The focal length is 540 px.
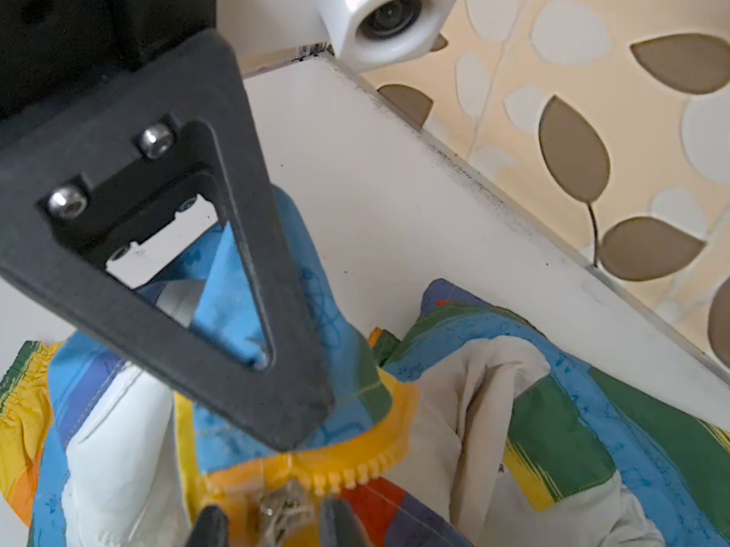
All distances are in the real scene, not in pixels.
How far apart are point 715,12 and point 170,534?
1.848 feet

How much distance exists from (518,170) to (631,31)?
0.190m

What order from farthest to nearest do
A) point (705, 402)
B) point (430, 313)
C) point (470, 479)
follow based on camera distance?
point (705, 402)
point (430, 313)
point (470, 479)

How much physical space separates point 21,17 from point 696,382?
63.1 cm

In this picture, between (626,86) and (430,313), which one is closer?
(430,313)

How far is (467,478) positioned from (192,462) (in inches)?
12.82

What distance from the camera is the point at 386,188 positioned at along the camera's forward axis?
66.2cm

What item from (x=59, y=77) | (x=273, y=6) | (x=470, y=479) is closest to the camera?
(x=59, y=77)

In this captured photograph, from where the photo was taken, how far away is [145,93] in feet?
0.372

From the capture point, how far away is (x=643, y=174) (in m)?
0.600

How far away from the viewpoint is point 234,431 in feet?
0.374

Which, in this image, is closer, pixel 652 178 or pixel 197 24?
pixel 197 24

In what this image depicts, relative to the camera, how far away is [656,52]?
0.544m

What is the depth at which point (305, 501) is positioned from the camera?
11.9cm

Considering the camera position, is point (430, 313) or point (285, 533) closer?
point (285, 533)

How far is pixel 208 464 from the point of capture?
0.372 feet

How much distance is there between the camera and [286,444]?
112 mm

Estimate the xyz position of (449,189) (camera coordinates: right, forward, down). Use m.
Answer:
(0.097, 0.684, -0.099)

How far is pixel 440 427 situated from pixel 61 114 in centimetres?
38.1

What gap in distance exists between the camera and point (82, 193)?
4.20 inches

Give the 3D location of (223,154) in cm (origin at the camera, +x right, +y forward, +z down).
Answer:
(-3.2, 11.8, -2.5)

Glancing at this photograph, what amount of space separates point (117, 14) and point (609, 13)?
565 millimetres

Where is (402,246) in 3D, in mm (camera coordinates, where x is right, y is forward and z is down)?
(37, 607, -29)
